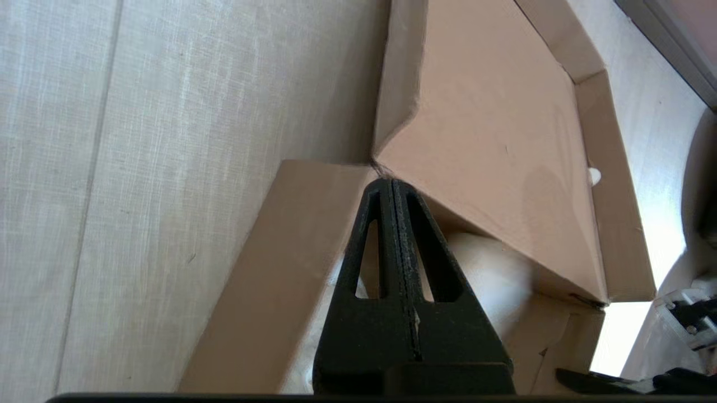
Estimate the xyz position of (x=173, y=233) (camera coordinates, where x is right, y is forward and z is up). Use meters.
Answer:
(-0.114, 0.227, -0.016)

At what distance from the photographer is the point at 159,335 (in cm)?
22.5

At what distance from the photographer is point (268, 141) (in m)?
0.249

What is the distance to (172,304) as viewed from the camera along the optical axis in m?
0.227

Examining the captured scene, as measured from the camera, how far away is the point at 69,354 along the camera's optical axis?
0.204 meters

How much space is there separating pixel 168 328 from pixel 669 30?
31.69 inches

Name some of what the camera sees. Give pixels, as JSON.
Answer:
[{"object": "lid", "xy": [493, 128]}]

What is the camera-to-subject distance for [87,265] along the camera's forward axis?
0.205 meters

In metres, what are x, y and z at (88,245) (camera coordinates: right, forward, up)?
(-0.152, 0.205, -0.022)

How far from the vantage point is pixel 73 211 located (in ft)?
0.655

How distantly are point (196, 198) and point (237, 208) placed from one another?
2.6cm

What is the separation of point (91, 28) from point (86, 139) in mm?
60

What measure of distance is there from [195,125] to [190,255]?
0.270ft

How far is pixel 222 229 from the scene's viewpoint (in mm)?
239

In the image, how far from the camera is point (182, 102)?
0.224 meters
